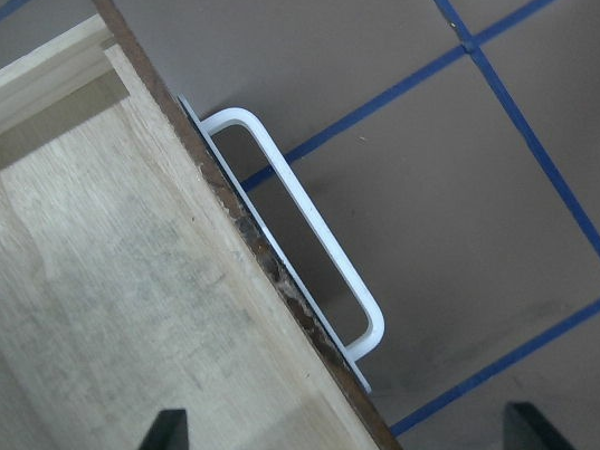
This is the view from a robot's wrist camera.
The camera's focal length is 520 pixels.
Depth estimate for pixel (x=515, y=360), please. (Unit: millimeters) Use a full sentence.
Pixel (x=515, y=360) appears at a camera distance of 436 millimeters.
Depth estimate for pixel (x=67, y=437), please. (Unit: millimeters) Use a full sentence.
Pixel (x=67, y=437) appears at a camera distance of 331 millimeters.
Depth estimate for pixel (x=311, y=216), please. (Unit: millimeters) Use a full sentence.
Pixel (x=311, y=216) appears at a camera distance of 316 millimeters.
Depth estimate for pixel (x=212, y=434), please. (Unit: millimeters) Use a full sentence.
Pixel (x=212, y=434) appears at a camera distance of 334 millimeters.
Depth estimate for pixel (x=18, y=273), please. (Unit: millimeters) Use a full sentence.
Pixel (x=18, y=273) appears at a camera distance of 331 millimeters.
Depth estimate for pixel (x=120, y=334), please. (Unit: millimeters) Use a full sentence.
Pixel (x=120, y=334) appears at a camera distance of 334 millimeters.
